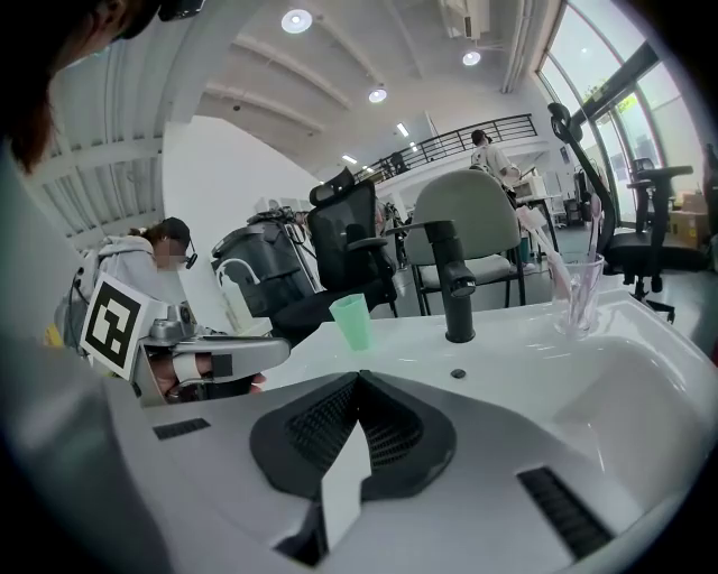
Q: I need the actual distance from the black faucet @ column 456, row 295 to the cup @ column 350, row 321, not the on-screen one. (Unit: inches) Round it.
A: 7
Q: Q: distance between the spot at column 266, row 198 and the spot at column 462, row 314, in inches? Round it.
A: 111
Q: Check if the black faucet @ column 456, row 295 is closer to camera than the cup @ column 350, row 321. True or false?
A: true
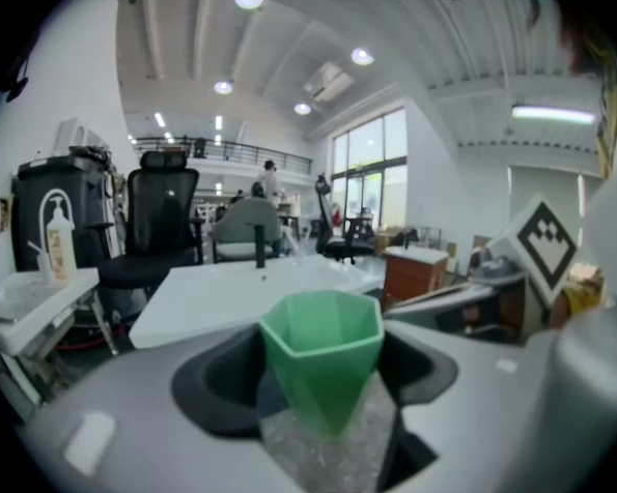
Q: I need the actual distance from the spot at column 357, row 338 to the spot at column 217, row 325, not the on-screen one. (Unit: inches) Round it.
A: 11
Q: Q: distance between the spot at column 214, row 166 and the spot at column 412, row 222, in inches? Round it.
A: 258
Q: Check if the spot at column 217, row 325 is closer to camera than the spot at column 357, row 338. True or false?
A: false
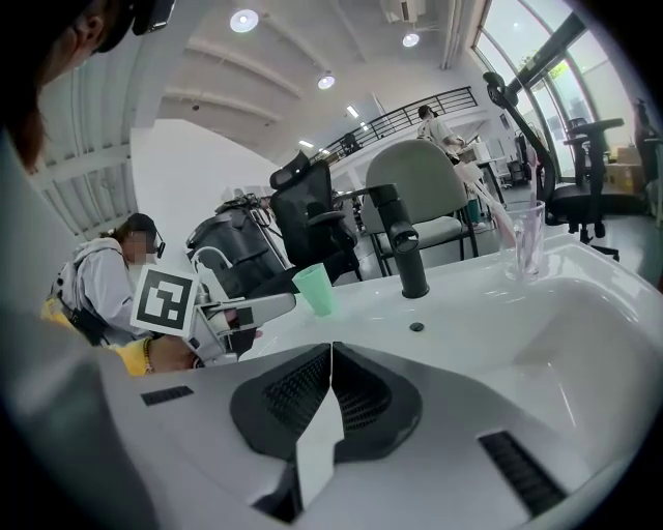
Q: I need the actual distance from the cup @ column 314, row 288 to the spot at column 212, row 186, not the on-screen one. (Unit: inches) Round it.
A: 110
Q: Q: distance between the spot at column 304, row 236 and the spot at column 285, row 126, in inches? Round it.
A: 215
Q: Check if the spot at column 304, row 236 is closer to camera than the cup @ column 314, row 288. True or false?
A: false
